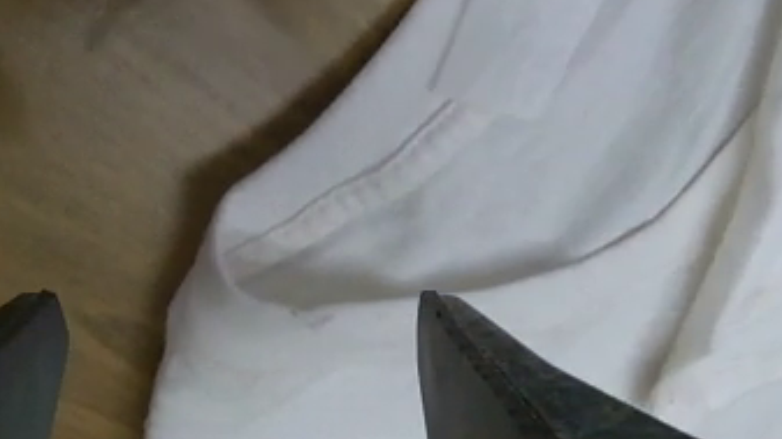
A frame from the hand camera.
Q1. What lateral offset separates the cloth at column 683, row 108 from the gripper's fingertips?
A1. Should be 97 mm to the right.

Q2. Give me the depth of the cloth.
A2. Maybe 202 mm.

